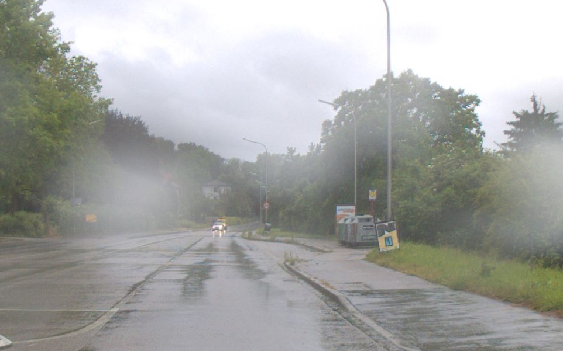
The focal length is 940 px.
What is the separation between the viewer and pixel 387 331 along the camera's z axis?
12470 millimetres

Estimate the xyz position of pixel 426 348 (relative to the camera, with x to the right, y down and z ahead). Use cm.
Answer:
(162, 185, 1056)

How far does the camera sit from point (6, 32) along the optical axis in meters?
49.1

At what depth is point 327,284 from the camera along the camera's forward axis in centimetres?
1945

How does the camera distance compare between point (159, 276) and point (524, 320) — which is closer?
point (524, 320)

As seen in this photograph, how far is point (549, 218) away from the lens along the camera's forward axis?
100.0 ft

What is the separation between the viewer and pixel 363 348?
35.7 ft

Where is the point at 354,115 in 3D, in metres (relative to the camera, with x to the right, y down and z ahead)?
(5.73, -4.48, 74.71)

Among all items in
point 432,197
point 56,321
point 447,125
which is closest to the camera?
point 56,321

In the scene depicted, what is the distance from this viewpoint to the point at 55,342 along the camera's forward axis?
10.7 m

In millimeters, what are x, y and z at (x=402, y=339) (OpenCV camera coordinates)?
(1499, 1941, 11756)

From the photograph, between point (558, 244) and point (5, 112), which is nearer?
point (558, 244)

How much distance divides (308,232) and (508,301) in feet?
204

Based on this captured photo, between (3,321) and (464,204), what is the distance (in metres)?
34.6

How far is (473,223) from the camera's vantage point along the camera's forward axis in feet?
150

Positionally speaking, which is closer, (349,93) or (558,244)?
(558,244)

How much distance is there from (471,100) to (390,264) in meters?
48.2

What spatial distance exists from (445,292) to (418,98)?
56502mm

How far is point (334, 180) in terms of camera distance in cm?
7268

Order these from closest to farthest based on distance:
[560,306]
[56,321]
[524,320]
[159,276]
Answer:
[56,321] → [524,320] → [560,306] → [159,276]

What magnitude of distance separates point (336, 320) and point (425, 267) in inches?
335

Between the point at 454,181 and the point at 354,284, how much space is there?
1079 inches

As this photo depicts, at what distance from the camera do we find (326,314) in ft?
48.7
